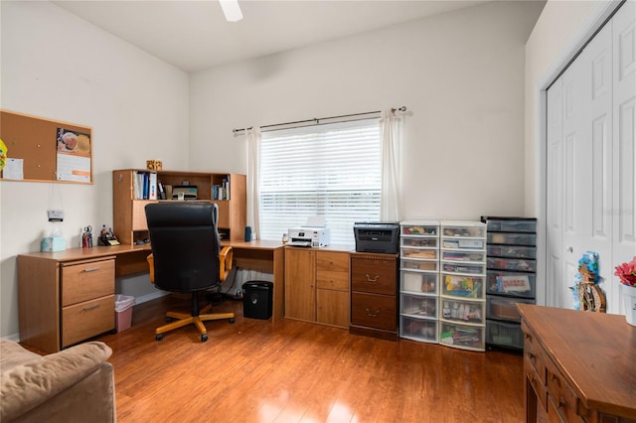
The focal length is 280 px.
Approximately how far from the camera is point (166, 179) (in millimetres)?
3652

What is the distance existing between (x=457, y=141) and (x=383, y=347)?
80.5 inches

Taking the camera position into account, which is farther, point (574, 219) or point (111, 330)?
point (111, 330)

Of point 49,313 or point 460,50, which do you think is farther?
point 460,50

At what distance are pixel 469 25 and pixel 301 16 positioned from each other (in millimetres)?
1638

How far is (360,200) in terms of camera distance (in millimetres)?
3139

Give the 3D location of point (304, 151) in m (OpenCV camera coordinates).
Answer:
(-0.17, -0.74, 3.42)

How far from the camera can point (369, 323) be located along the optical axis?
2.57 metres

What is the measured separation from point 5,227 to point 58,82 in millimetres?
1419

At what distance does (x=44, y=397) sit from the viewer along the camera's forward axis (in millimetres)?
769

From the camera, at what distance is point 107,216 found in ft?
10.2

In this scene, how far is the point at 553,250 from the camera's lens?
6.69ft

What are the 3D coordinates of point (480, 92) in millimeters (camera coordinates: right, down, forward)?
(1541, -1126, 2633)

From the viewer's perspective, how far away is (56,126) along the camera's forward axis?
2637mm

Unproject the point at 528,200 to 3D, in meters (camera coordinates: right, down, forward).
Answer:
(1.85, -0.10, 2.44)

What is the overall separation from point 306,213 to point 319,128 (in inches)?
40.9

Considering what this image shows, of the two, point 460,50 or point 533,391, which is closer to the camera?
point 533,391

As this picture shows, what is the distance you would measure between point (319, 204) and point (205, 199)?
61.5 inches

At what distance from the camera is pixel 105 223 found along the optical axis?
10.2ft

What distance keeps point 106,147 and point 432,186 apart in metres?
3.55

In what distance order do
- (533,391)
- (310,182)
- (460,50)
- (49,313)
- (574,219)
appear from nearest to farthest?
(533,391), (574,219), (49,313), (460,50), (310,182)

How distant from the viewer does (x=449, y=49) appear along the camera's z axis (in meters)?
2.74

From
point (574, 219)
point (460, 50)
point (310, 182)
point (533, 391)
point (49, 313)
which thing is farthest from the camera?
point (310, 182)
